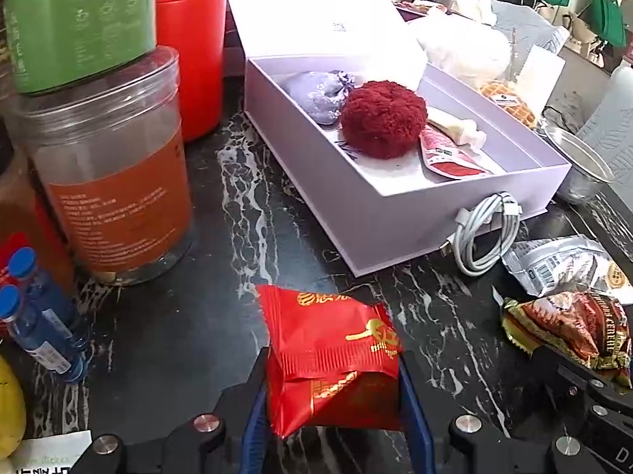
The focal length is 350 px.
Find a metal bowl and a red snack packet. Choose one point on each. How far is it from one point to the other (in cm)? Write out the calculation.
Metal bowl: at (589, 173), depth ≈ 26.2 cm
Red snack packet: at (333, 348), depth ≈ 9.6 cm
Difference in the image plane ≈ 27.7 cm
Depth difference = 26.2 - 9.6 = 16.6 cm
Distance = √(difference in the image plane² + depth difference²) = √(27.7² + 16.6²) = 32.3 cm
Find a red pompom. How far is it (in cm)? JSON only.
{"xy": [383, 117], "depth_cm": 24.6}
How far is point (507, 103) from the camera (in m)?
0.35
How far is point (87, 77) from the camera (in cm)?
9.3
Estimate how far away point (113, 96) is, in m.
0.10
